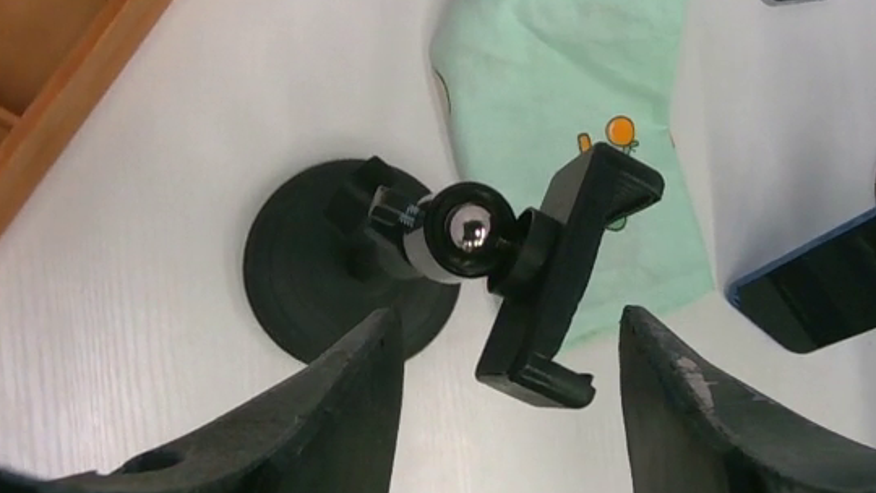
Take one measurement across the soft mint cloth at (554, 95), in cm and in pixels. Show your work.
True size ≈ 13.5 cm
Opposite edges: (448, 103), (671, 87)
Size in pixels = √((671 - 448)² + (103 - 87)²) = 224 px
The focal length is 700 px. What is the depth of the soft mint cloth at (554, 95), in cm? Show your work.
Distance from the camera = focal length · true size / size in pixels = 700 · 13.5 / 224 = 42.2 cm
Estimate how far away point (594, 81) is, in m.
0.419
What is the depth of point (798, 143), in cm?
49.4
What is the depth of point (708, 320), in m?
0.455
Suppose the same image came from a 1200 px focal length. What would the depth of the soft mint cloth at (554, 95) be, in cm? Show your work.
Distance from the camera = focal length · true size / size in pixels = 1200 · 13.5 / 224 = 72.3 cm
